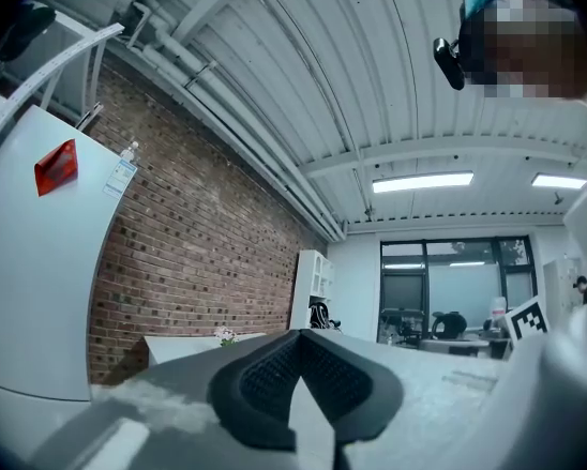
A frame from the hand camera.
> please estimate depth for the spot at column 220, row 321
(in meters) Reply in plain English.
From the viewpoint of this photo, the spot at column 220, row 321 is 1.23 m away.
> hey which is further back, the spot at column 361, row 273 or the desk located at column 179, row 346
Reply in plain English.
Of the spot at column 361, row 273 and the desk located at column 179, row 346, the camera is farther from the spot at column 361, row 273.
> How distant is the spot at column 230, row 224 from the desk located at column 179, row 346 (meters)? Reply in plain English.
distance from the desk located at column 179, row 346 to the spot at column 230, row 224 is roughly 1.08 m
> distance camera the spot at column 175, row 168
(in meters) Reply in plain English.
From the viewpoint of this photo, the spot at column 175, row 168 is 1.03 m away.
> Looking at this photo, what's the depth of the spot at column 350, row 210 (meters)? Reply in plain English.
In this image, the depth of the spot at column 350, row 210 is roughly 2.92 m.
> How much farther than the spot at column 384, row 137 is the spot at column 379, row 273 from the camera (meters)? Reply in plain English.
How much farther the spot at column 379, row 273 is than the spot at column 384, row 137 from the camera: 1.27 m.
